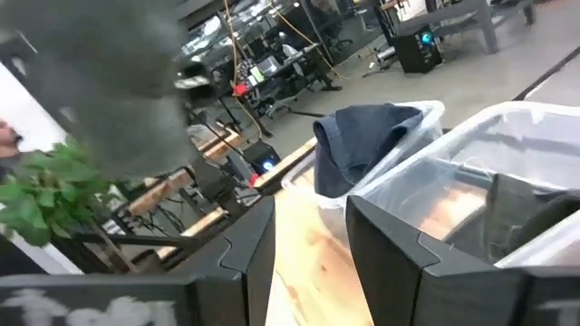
**Check the distance from my fingertips to the blue hat @ (363, 136).
Options: 103.3 inches | 30.5 inches | 16.6 inches | 56.1 inches**
16.6 inches

